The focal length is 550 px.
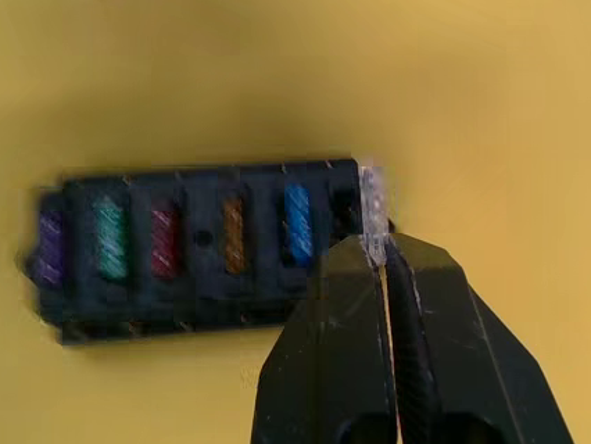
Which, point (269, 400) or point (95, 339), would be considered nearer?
point (269, 400)

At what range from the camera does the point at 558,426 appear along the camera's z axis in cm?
6.0

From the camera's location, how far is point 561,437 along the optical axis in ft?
0.194

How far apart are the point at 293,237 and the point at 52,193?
0.064 m

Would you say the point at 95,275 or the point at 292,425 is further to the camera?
the point at 95,275

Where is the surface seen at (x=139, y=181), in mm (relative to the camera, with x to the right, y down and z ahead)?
(-41, -11, 145)

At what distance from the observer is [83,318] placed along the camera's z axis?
141 millimetres

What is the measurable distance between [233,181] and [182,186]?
13mm

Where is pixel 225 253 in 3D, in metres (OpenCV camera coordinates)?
(-0.018, 0.008, 0.141)

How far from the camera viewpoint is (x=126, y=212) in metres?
0.142

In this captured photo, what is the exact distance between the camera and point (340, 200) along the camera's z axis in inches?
5.72

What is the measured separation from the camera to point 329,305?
72mm

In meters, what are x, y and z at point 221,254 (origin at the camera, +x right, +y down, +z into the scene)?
(-0.019, 0.008, 0.141)

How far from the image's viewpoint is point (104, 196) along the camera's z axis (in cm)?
14.3

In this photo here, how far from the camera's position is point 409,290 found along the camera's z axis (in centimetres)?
7.5

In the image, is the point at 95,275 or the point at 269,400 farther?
the point at 95,275

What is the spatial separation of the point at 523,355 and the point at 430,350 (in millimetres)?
12

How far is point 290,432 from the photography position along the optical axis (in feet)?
0.197

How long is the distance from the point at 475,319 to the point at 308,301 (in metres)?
0.022
